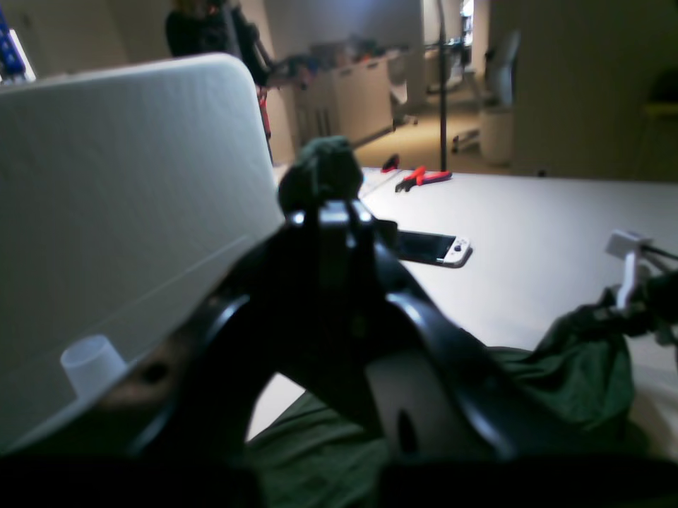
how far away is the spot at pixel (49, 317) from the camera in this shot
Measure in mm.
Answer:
That's 549 mm.
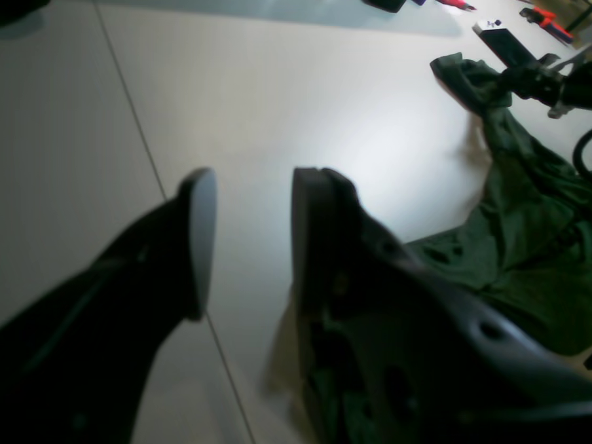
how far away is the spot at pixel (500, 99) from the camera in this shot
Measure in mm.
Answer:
That's 639 mm.
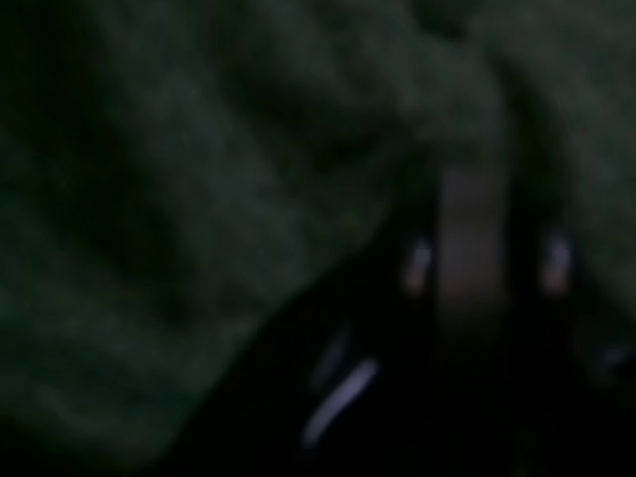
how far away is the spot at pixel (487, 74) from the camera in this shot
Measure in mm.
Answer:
That's 126 mm.
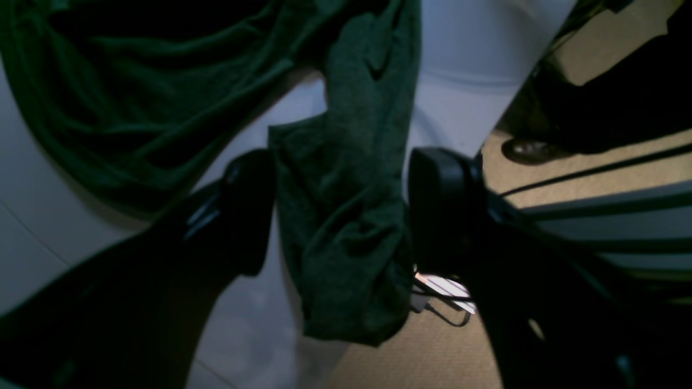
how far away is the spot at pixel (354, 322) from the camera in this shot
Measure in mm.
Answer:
That's 198 mm.
